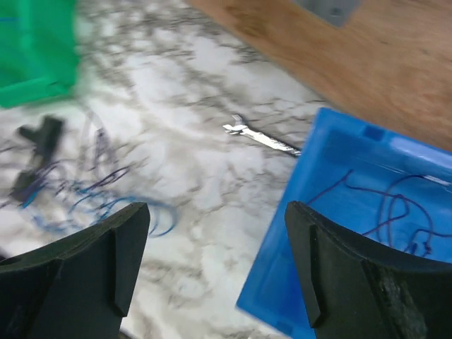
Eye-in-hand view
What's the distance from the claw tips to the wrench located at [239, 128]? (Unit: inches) 7.1 in
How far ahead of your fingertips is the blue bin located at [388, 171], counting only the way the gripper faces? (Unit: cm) 8.5 cm
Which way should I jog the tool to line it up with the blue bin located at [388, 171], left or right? right
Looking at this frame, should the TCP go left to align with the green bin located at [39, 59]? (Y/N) Y
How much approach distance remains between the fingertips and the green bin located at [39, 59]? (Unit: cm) 22.6 cm
